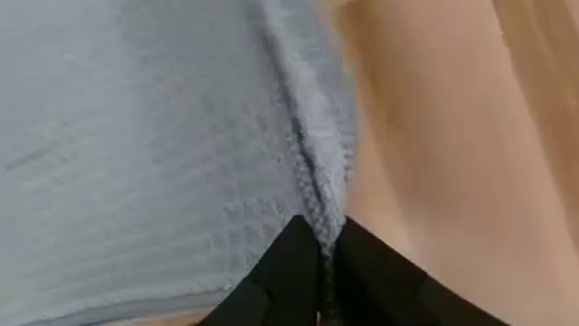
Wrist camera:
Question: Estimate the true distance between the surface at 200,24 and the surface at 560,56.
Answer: about 10.2 centimetres

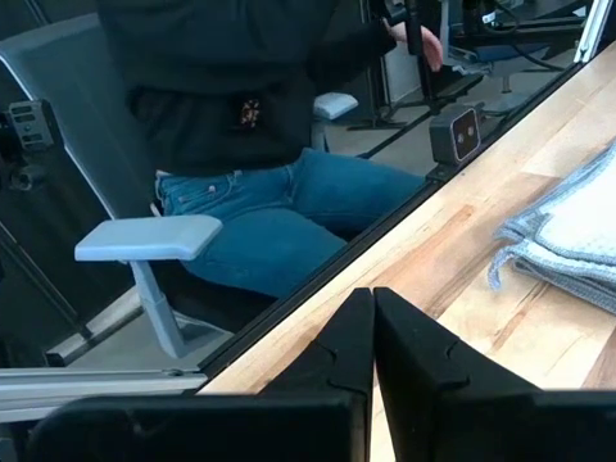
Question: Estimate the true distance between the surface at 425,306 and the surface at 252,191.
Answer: about 42.0 centimetres

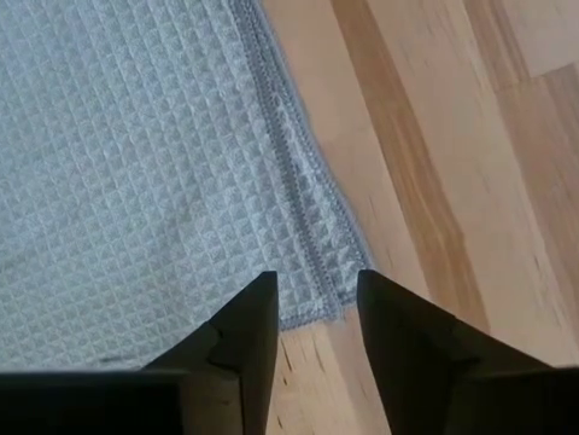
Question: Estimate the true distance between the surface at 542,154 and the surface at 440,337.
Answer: about 10.0 centimetres

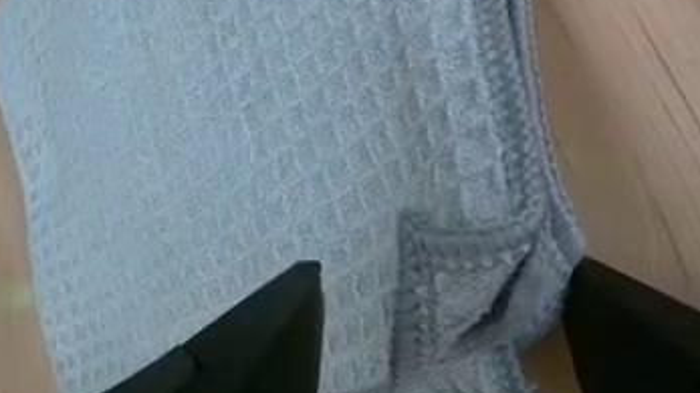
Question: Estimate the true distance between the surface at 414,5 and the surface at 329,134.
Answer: about 3.0 centimetres

